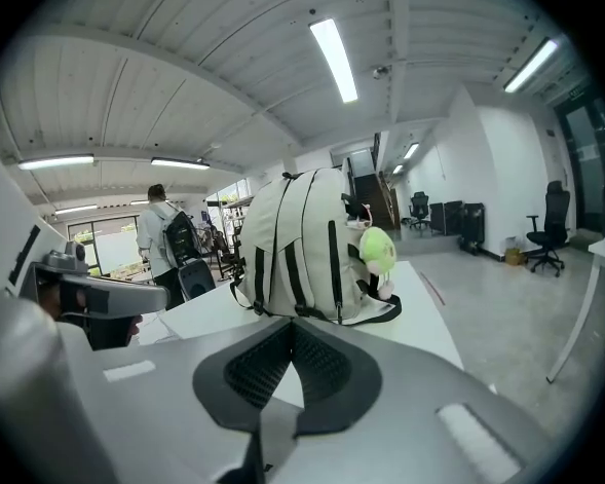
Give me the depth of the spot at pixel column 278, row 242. The camera is 0.348 m from the spot at pixel column 278, row 242.
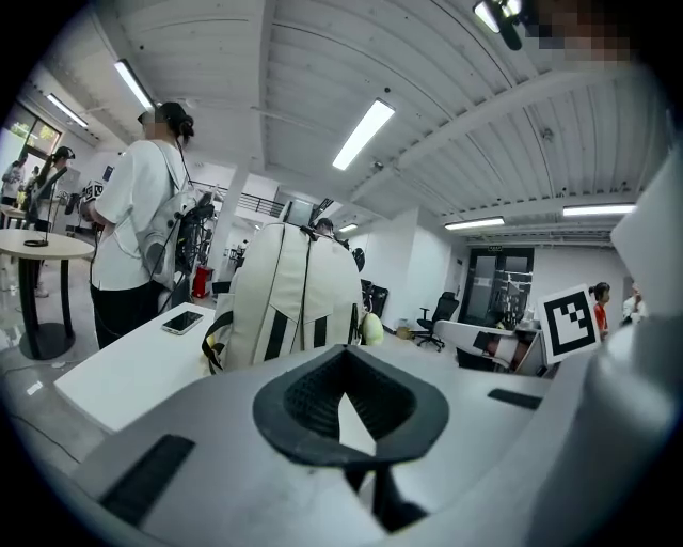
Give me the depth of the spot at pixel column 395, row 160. The camera is 2.060 m from the spot at pixel column 395, row 160.
